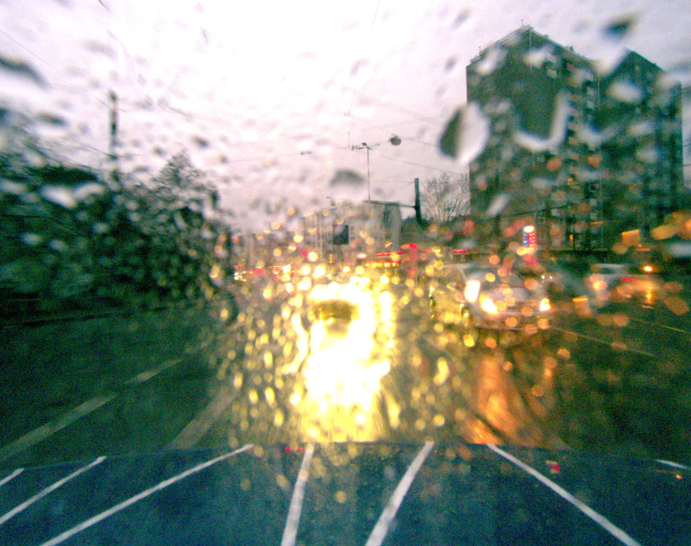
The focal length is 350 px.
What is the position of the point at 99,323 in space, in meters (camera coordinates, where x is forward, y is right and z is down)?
(11.92, -8.96, 1.82)

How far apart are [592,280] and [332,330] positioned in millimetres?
12407

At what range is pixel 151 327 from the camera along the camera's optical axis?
10.2 meters

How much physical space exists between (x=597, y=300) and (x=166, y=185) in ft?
73.2

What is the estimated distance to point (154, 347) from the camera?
7580mm

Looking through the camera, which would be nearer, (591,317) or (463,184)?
(591,317)

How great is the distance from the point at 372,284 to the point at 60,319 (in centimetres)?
1811

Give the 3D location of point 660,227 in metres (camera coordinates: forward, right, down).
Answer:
(81.28, 66.20, -9.72)

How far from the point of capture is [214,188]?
20248 mm

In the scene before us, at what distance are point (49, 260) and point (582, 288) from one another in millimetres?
28895

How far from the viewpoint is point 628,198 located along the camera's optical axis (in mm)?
74716

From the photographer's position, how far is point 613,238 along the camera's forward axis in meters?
76.8

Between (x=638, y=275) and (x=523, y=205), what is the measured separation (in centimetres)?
5507

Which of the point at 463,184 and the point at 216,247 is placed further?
the point at 463,184

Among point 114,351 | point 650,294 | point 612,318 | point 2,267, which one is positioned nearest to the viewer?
point 114,351

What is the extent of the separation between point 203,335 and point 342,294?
5554 mm

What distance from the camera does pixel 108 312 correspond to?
544 inches

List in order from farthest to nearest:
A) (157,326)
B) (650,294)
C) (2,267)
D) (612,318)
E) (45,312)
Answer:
(2,267)
(650,294)
(45,312)
(612,318)
(157,326)

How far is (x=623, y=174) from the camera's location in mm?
75253

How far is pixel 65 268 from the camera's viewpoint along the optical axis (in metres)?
22.8

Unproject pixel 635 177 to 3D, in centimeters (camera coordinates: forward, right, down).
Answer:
(7380, 5584, -1861)

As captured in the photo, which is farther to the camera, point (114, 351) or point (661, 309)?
point (661, 309)

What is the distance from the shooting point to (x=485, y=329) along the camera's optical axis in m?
8.29
